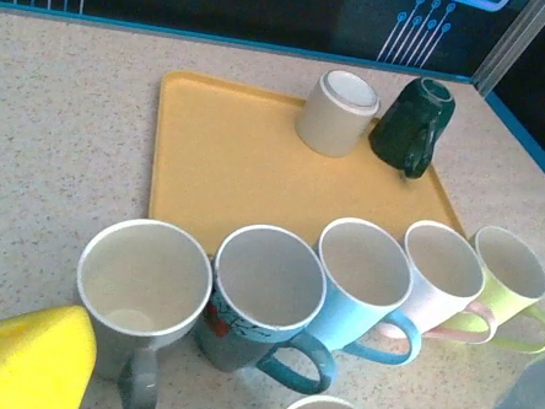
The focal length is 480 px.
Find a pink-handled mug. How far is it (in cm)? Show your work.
Pixel: (448, 270)
Edge pixels: (448, 337), (450, 228)
Apparent span = sqrt((450 - 448)**2 + (337 - 228)**2) = 109 px
True span ~ 10.0 cm
Depth = focal length * true span / apparent span = 480 * 10.0 / 109 = 44.0 cm
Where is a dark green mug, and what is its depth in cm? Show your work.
Pixel: (413, 123)
Edge pixels: (389, 163), (442, 85)
Apparent span = sqrt((442 - 389)**2 + (163 - 85)**2) = 94 px
True span ~ 12.4 cm
Depth = focal length * true span / apparent span = 480 * 12.4 / 94 = 63.3 cm
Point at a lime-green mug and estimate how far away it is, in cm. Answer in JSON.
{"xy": [506, 295], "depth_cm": 42.3}
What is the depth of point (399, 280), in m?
0.389
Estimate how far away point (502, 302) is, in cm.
42.9
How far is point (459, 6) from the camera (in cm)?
87.2
